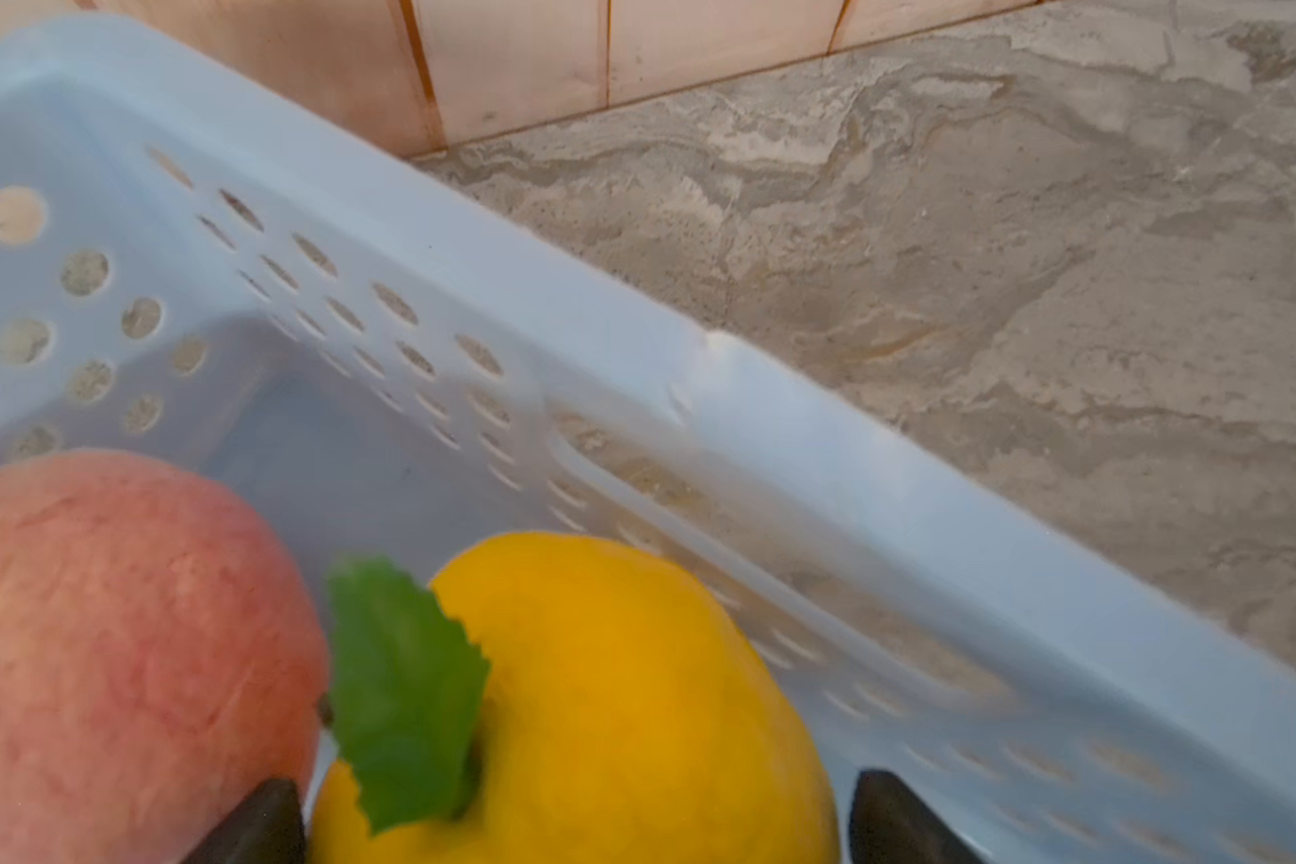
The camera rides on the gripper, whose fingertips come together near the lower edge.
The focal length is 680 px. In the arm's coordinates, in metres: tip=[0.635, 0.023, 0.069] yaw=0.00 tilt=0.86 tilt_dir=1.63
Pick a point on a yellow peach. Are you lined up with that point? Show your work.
Yellow peach: at (587, 840)
Spot straight below the gripper: (577, 817)
Offset right in the picture ≈ 0.003 m
Offset up in the picture ≈ 0.001 m
Picture right, in the arm's axes = (cos(yaw), sin(yaw)) = (cos(0.00), sin(0.00)) = (1.000, 0.000)
Picture up, in the arm's axes = (-sin(yaw), cos(yaw)) = (0.000, 1.000)
Move = offset right · picture right + offset up · picture up = 0.003 · (1.000, 0.000) + 0.001 · (0.000, 1.000) = (0.003, 0.001) m
New position = tip + move = (0.635, 0.023) + (0.003, 0.001) = (0.638, 0.024) m
Length of the move = √(0.003² + 0.001²) = 0.003 m
Lined up (within 0.02 m)? 0.003 < 0.02, so yes
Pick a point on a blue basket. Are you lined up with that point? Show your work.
Blue basket: at (795, 423)
Spot straight below the gripper: (577, 817)
Offset right in the picture ≈ 0.027 m
Offset up in the picture ≈ 0.040 m
Picture right, in the arm's axes = (cos(yaw), sin(yaw)) = (cos(0.00), sin(0.00)) = (1.000, 0.000)
Picture up, in the arm's axes = (-sin(yaw), cos(yaw)) = (0.000, 1.000)
Move = offset right · picture right + offset up · picture up = 0.027 · (1.000, 0.000) + 0.040 · (0.000, 1.000) = (0.027, 0.040) m
New position = tip + move = (0.635, 0.023) + (0.027, 0.040) = (0.662, 0.063) m
Length of the move = √(0.027² + 0.040²) = 0.048 m
Lined up (within 0.02 m)? 0.048 ≥ 0.02, so no
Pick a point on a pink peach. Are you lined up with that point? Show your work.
Pink peach: at (30, 683)
Spot straight below the gripper: (577, 817)
Offset right in the picture ≈ -0.065 m
Offset up in the picture ≈ 0.015 m
Picture right, in the arm's axes = (cos(yaw), sin(yaw)) = (cos(0.00), sin(0.00)) = (1.000, 0.000)
Picture up, in the arm's axes = (-sin(yaw), cos(yaw)) = (0.000, 1.000)
Move = offset right · picture right + offset up · picture up = -0.065 · (1.000, 0.000) + 0.015 · (0.000, 1.000) = (-0.065, 0.015) m
New position = tip + move = (0.635, 0.023) + (-0.065, 0.015) = (0.570, 0.038) m
Length of the move = √((-0.065)² + 0.015²) = 0.067 m
Lined up (within 0.02 m)? 0.067 ≥ 0.02, so no
